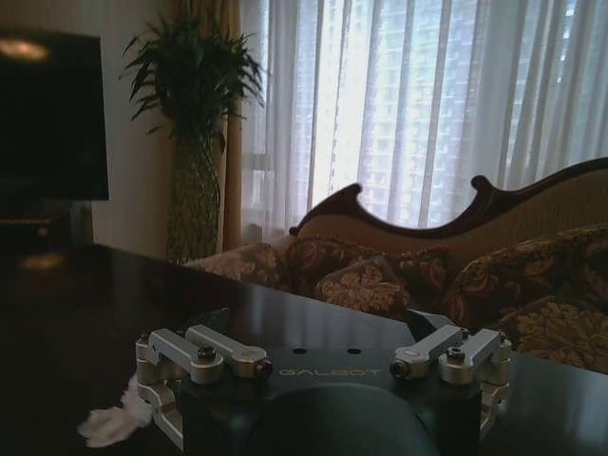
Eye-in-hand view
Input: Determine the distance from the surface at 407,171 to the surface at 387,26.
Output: 0.85 m
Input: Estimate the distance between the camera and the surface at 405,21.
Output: 2.09 m
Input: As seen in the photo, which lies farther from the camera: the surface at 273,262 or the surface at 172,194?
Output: the surface at 172,194
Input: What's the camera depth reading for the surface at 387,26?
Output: 2.14 m
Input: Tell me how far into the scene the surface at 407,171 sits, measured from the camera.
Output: 2.21 m
